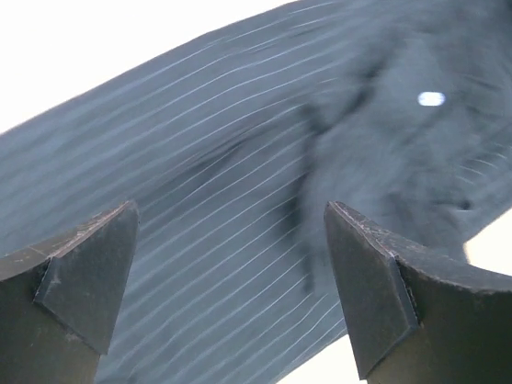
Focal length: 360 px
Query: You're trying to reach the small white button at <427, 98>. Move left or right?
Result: Confirmed: right.
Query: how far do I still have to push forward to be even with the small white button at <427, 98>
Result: 16.9cm forward.
